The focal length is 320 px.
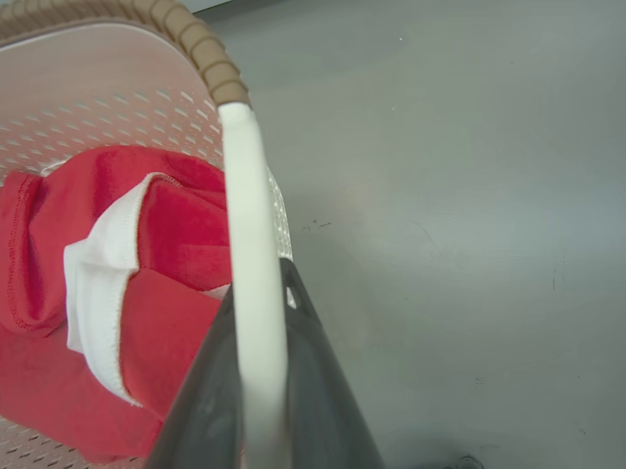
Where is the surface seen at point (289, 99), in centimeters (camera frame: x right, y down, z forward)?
(-2.4, -13.4, 32.7)

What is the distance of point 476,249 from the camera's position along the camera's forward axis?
0.29 m

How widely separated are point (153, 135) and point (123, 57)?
0.174 ft

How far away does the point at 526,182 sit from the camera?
0.965 ft

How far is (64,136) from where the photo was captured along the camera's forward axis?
191 millimetres

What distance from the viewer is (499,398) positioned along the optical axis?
0.29 meters

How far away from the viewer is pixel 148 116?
18.1cm

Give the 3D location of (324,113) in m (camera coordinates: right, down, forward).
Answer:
(0.010, -0.117, 0.324)

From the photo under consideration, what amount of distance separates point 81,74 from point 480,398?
37.4 centimetres

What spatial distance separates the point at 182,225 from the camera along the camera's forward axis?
0.517ft

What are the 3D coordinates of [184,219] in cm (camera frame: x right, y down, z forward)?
(-6.6, -0.8, 15.9)

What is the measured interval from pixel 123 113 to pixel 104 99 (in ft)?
0.04

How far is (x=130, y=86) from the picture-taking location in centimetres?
16.3

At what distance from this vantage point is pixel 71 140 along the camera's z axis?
19.5cm

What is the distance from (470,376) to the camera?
0.29 meters
